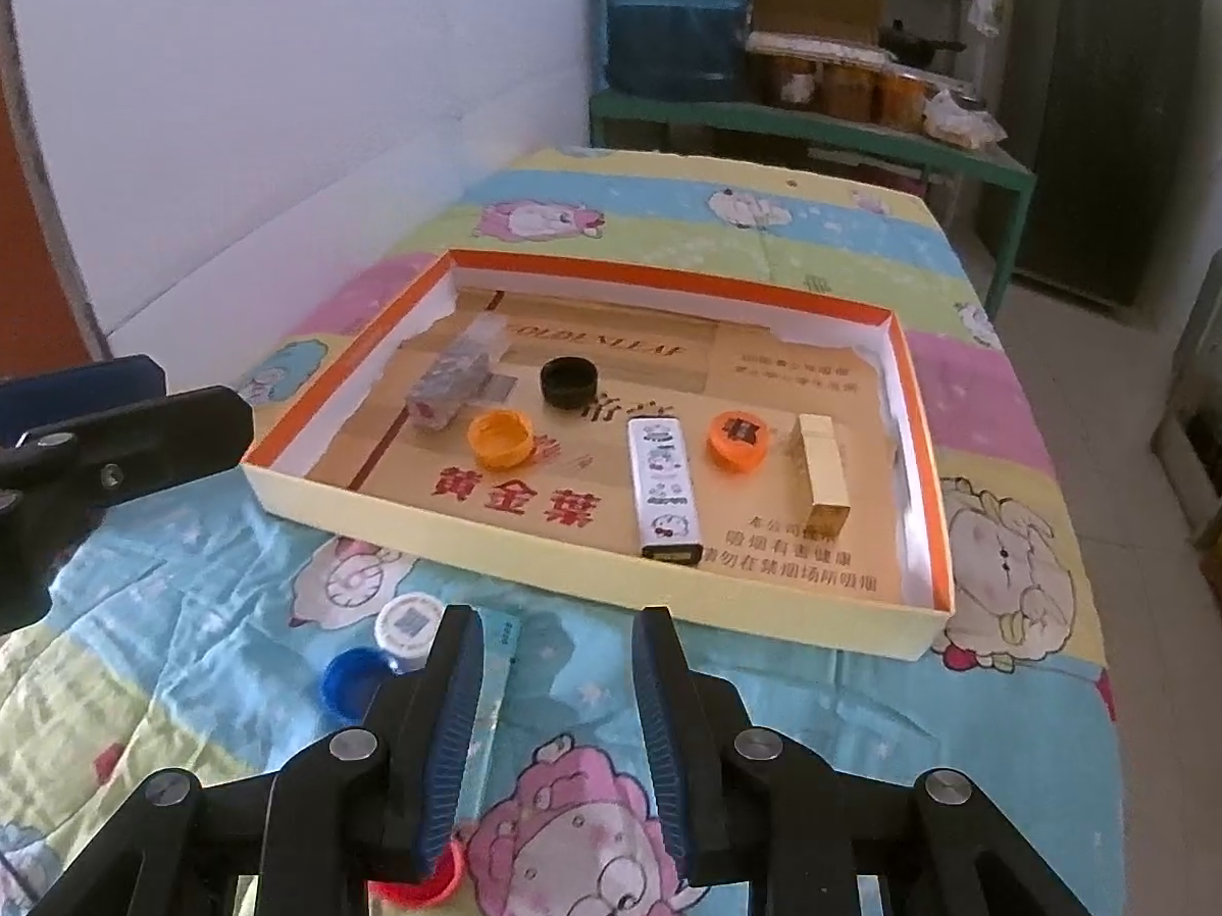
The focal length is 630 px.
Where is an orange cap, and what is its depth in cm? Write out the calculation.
Position in the image: (502, 437)
Edge pixels: (473, 452), (531, 423)
Size in pixels = sqrt((531 - 473)**2 + (452 - 423)**2) = 65 px
Real size ~ 3.1 cm
Depth = focal length * real size / size in pixels = 630 * 3.1 / 65 = 30.0 cm
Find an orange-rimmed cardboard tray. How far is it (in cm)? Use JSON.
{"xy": [677, 345], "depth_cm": 37.2}
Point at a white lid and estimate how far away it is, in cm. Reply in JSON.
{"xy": [406, 625], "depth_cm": 22.2}
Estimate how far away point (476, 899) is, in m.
0.159
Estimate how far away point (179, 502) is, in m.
0.287
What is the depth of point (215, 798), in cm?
6.7
